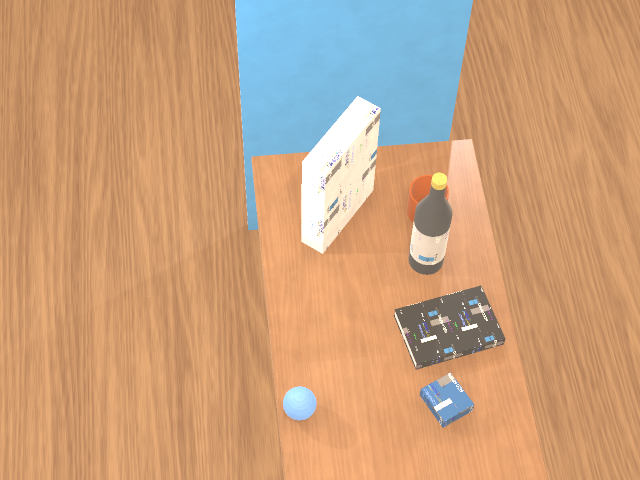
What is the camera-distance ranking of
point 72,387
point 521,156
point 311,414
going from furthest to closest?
1. point 521,156
2. point 72,387
3. point 311,414

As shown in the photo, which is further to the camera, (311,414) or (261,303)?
(261,303)

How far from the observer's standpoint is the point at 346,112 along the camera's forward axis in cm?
252.8

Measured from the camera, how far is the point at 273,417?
3.158m

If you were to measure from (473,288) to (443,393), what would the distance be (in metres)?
0.259

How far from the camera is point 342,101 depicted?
3031 millimetres

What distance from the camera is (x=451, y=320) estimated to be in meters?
2.577

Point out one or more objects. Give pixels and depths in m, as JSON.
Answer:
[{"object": "book", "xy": [449, 327], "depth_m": 2.568}, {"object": "ball", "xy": [299, 403], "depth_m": 2.428}]

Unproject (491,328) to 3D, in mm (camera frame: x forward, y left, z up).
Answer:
(2569, -355, -183)

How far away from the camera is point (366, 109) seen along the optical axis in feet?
8.311

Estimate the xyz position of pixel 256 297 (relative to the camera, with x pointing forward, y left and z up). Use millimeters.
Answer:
(3348, 171, -155)

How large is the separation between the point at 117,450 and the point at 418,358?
95.4 cm

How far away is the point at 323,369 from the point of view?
99.98 inches

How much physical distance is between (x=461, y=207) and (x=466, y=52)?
119.2 cm

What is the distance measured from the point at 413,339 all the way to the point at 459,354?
9.9 centimetres

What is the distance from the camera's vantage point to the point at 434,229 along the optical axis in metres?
2.517

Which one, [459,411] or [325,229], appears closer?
[459,411]

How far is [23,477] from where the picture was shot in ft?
10.039
